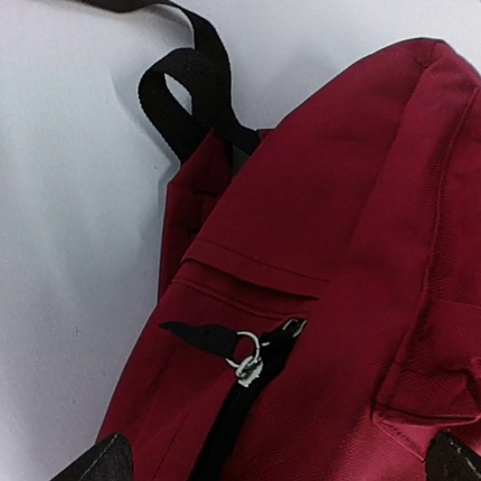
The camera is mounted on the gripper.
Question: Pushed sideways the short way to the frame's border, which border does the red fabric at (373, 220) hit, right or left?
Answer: right

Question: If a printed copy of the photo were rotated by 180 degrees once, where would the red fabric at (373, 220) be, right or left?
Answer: left

